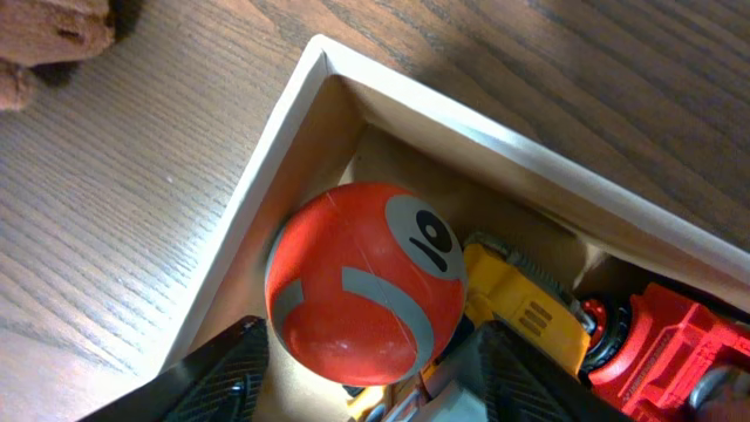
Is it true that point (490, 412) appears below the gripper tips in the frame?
Yes.

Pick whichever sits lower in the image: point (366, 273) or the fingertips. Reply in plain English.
In the image, the fingertips appear lower than point (366, 273).

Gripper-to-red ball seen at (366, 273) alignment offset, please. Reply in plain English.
The end effector points straight at the red ball seen at (366, 273) after shifting 0.0 inches left and 0.7 inches up.

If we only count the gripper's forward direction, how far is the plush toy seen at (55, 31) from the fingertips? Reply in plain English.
The approach depth from the fingertips to the plush toy seen at (55, 31) is about 3.3 inches.

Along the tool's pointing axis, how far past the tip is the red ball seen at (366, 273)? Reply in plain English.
The along-axis distance from the fingertips to the red ball seen at (366, 273) works out to 0.3 inches.

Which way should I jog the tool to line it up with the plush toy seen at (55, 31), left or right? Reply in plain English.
Compared with the jaws, the plush toy seen at (55, 31) is off to the left.

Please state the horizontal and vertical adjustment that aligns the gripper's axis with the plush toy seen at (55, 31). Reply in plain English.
In the gripper frame, pointing the fingers straight at the plush toy seen at (55, 31) calls for a shift of 4.7 inches left and 2.9 inches up.

